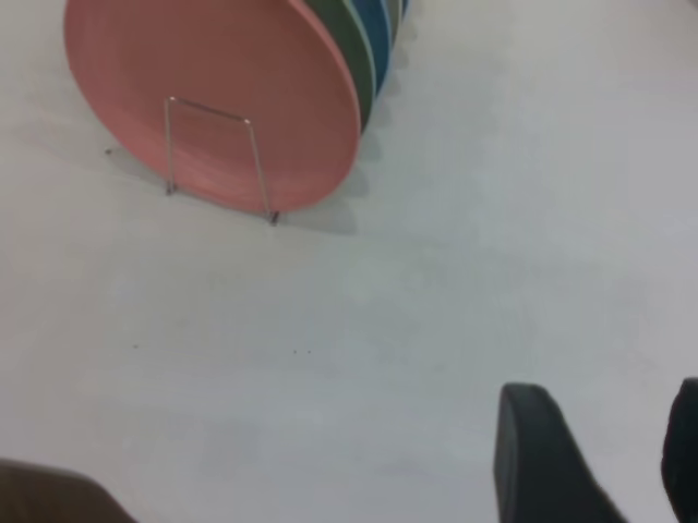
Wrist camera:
Is pixel (88,31) less than 30 centimeters from the camera? Write 1 for yes and 0 for no. -> 0
Say how far pixel (687,489) is from pixel (255,59). [centimetres] -> 37.2 centimeters
I want to know how far pixel (484,405) is from the camera. [centimetres] -> 44.3 centimeters
For the log: distance between pixel (88,31) and pixel (129,457) (centimetres)? -> 27.2 centimeters
How far away does pixel (255,59) sit from the point where this was shot (centimetres)? -> 42.8 centimeters
Calculate the distance from pixel (52,52) to pixel (484,405). [centimetres] -> 46.3 centimeters
Depth to pixel (687,489), please. [centimetres] -> 12.2 centimeters
In this image, which is closer: pixel (129,457) or pixel (52,52)? -> Pixel (129,457)
